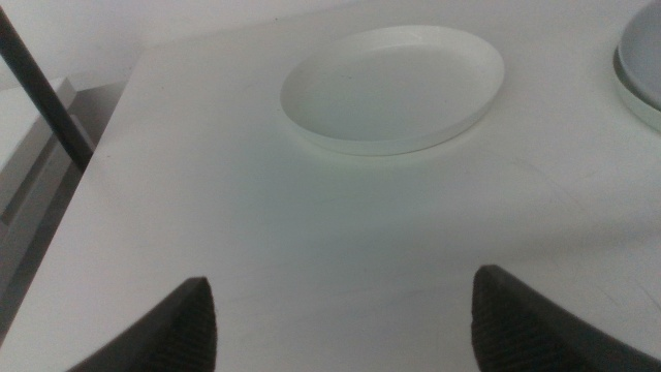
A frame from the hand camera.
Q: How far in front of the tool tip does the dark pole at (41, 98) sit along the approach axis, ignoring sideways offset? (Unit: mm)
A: 281
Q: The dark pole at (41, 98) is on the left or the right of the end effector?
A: left
